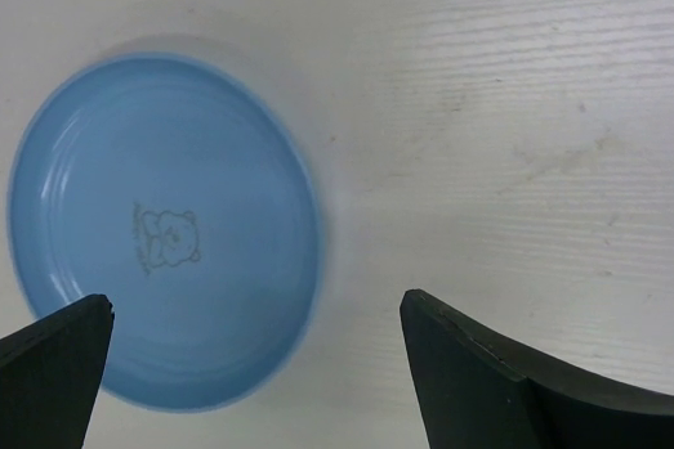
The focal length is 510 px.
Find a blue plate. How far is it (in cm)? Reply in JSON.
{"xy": [163, 200], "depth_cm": 28.4}
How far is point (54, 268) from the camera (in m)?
0.32
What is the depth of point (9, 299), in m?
0.35
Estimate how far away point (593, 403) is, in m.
0.07
